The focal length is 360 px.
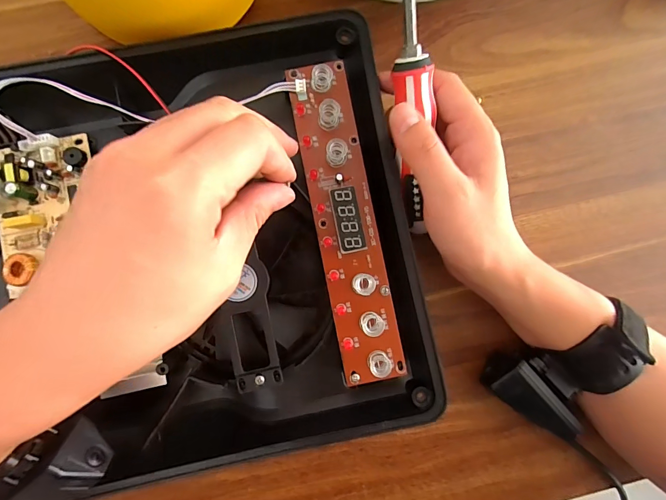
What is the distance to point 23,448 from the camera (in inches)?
7.41

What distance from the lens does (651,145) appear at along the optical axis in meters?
0.30

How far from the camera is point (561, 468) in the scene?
0.918ft

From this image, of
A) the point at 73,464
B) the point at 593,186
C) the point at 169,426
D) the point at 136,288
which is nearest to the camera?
the point at 136,288

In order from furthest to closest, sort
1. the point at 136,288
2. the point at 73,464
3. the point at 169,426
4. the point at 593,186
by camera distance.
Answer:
the point at 593,186
the point at 169,426
the point at 73,464
the point at 136,288

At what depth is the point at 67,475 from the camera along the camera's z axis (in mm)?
186

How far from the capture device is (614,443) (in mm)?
260

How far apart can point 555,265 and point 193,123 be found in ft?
0.93

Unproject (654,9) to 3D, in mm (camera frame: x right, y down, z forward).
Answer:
(276, -206, 309)

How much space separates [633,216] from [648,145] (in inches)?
2.48

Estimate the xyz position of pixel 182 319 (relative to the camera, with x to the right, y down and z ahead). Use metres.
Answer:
(-0.065, 0.030, 0.155)

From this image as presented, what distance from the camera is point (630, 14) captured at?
30.9cm

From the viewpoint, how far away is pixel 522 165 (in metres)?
0.30

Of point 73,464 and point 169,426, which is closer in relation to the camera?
point 73,464

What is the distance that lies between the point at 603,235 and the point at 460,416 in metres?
0.18

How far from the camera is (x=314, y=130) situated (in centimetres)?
23.8

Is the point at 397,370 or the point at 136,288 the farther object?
the point at 397,370

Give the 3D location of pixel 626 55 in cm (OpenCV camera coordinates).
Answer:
(24.8, -16.4, 30.5)

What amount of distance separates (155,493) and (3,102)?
301 mm

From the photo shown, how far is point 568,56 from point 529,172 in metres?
0.10

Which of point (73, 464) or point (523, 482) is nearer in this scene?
point (73, 464)

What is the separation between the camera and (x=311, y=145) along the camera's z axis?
0.782ft

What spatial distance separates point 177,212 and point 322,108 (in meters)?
0.13
